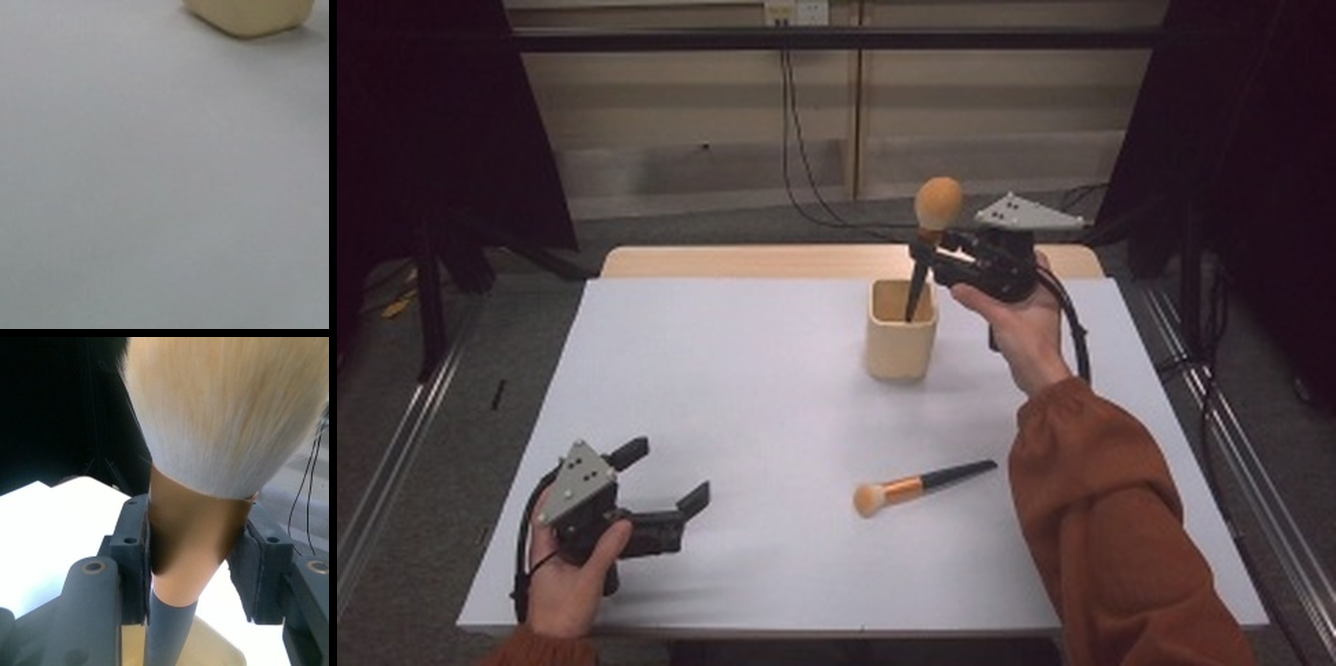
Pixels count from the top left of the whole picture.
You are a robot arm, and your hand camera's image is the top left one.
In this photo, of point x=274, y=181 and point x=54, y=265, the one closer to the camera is point x=54, y=265.
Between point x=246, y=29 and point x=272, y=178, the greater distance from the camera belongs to point x=246, y=29.
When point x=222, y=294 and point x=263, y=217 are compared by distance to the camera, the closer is point x=222, y=294.
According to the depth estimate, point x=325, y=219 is 0.228 metres from the camera.
